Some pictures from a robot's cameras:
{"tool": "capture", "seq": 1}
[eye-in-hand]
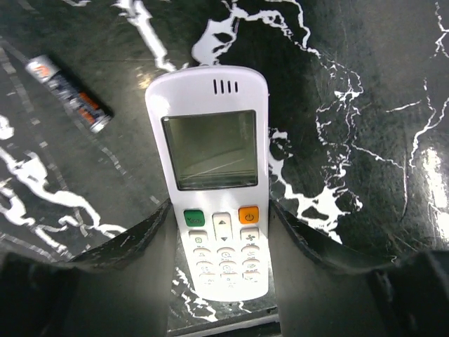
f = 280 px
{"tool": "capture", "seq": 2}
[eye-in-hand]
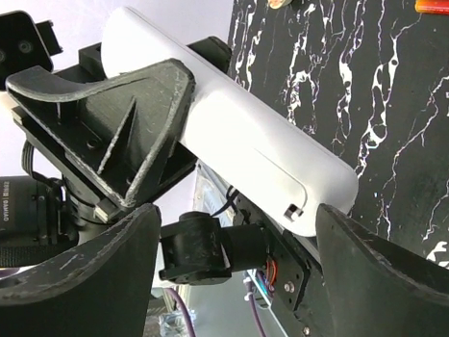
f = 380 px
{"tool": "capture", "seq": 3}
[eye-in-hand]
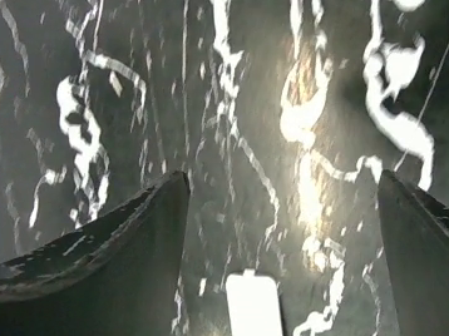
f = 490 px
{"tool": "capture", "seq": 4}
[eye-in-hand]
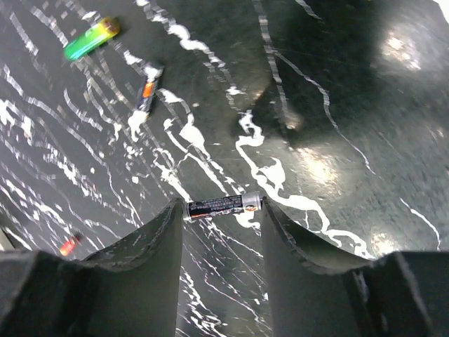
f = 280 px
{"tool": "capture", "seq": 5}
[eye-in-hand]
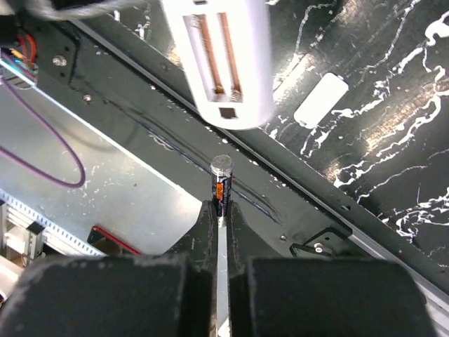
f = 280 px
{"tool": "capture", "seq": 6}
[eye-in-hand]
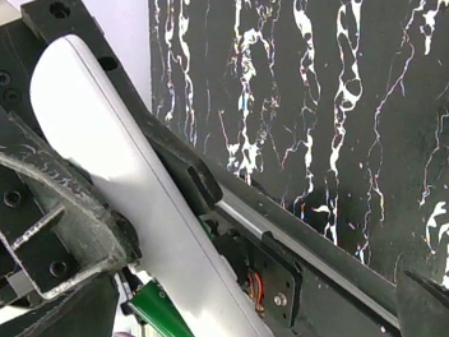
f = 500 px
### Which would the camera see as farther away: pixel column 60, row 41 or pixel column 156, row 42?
pixel column 156, row 42

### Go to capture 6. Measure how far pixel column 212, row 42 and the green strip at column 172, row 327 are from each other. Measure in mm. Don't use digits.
four hundred forty-seven millimetres

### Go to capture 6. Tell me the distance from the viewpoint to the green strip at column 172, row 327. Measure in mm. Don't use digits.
one hundred forty-eight millimetres

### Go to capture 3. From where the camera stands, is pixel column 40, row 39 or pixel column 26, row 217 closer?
pixel column 40, row 39

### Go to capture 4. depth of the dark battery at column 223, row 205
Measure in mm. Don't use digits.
one hundred forty-five millimetres

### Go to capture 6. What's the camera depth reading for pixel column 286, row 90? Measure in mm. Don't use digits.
four hundred fifty-eight millimetres

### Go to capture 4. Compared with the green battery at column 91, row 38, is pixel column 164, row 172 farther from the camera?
yes

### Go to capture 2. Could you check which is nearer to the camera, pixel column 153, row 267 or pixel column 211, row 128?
pixel column 153, row 267

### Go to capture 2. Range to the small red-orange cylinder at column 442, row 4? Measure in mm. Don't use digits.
two hundred sixty-nine millimetres

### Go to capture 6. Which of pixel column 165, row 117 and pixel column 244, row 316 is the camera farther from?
pixel column 165, row 117

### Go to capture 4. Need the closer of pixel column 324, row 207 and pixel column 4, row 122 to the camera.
pixel column 324, row 207

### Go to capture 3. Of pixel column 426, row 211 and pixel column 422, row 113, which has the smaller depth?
pixel column 426, row 211

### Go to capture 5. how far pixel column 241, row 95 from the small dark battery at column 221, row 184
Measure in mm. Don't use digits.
forty-seven millimetres

